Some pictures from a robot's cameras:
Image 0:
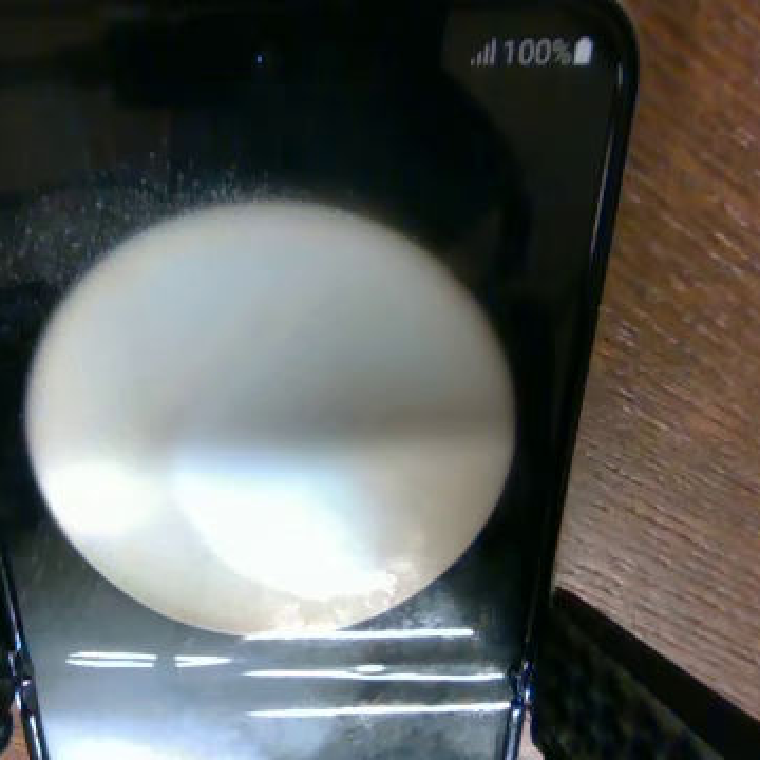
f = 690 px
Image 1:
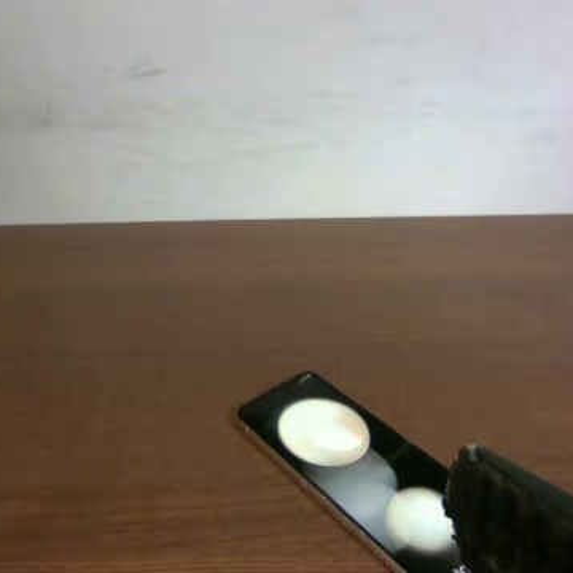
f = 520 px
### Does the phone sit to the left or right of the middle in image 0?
Left

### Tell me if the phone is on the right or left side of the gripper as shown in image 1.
Right

